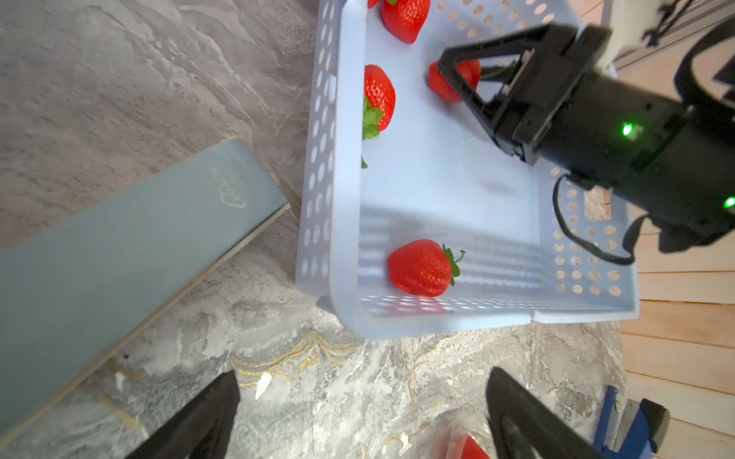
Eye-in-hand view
Lateral offset, tool tip to the grey-green flat book at (120,246)?
A. right 7 cm B. left 7 cm
Answer: B. left 7 cm
Does the robot need to move its hand up or down, as its camera sees things, to point at the grey-green flat book at (120,246)?
A. up B. down
Answer: A. up
